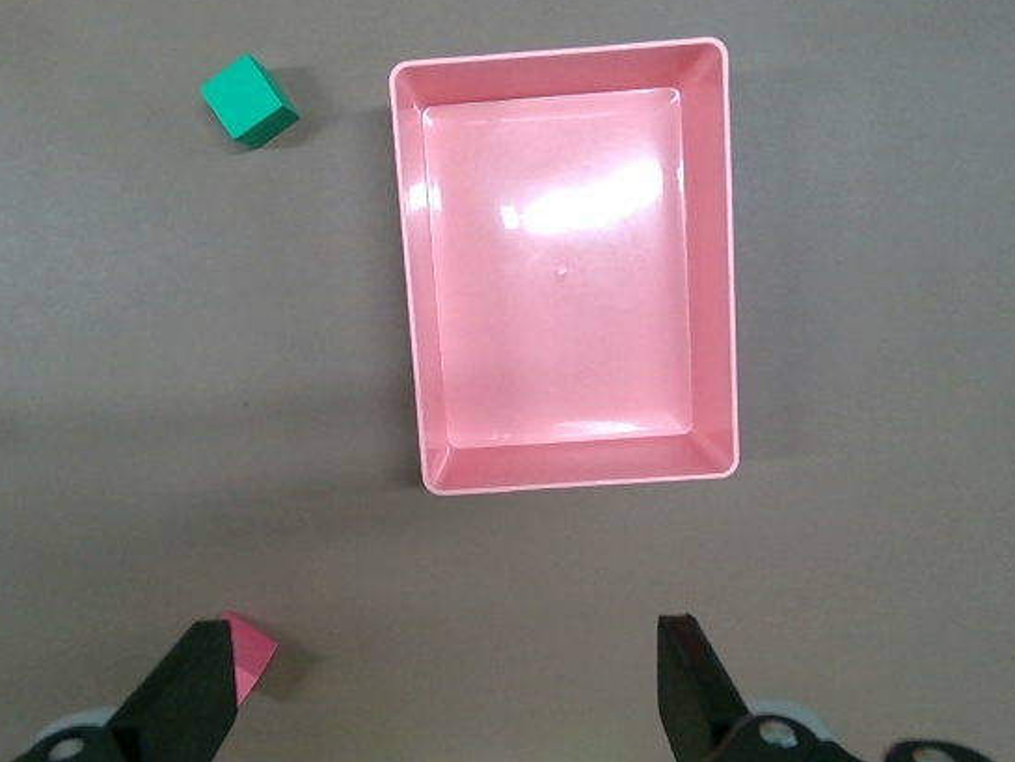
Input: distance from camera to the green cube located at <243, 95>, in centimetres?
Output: 56.3 centimetres
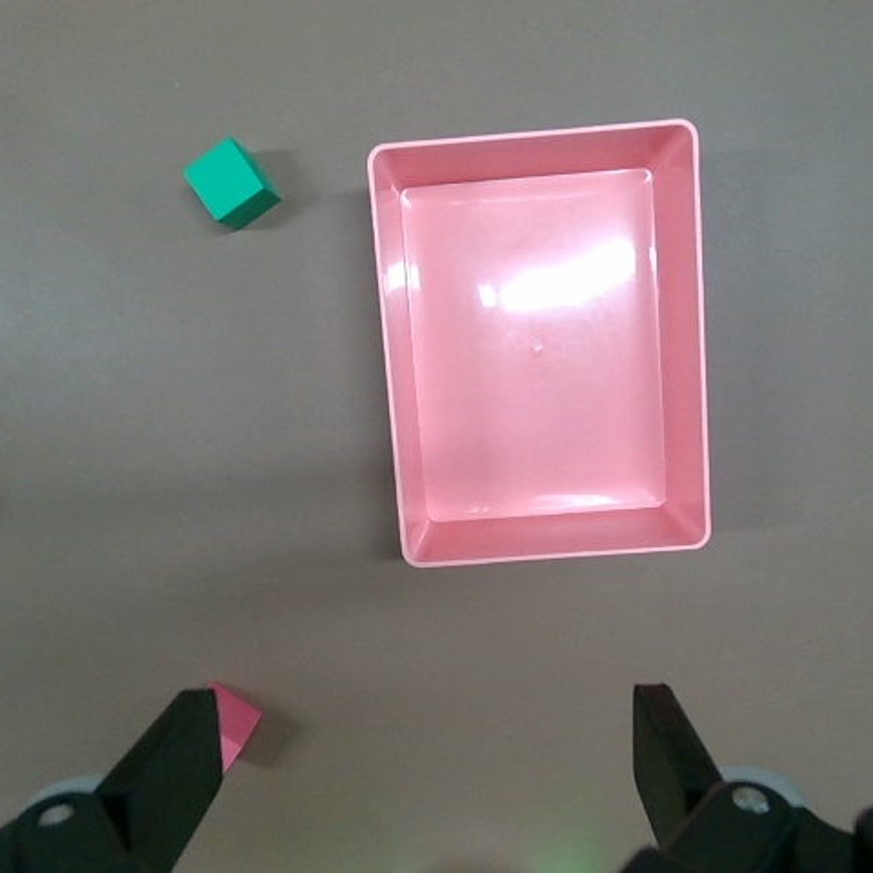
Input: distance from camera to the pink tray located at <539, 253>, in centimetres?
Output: 60.9 centimetres
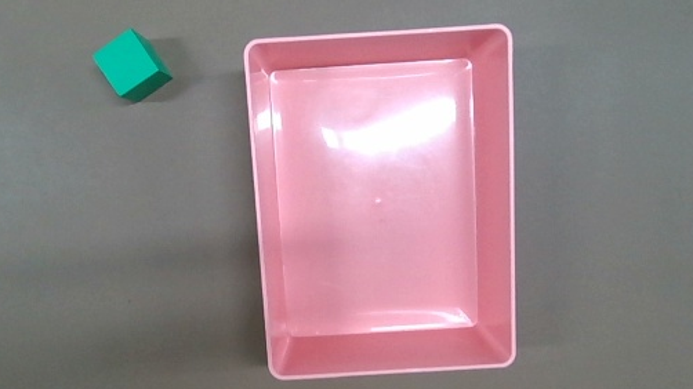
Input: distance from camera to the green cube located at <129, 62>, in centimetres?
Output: 52.5 centimetres
